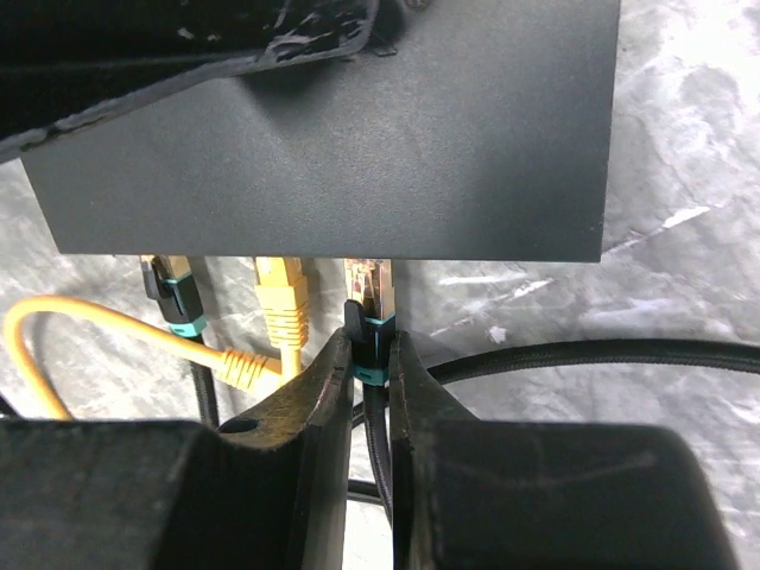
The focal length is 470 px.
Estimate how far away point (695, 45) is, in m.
0.097
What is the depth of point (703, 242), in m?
0.112
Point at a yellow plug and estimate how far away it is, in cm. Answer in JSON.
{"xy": [280, 285], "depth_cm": 13.3}
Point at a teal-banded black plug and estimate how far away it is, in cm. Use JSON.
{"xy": [168, 276], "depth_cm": 14.8}
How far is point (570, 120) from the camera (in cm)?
8.6
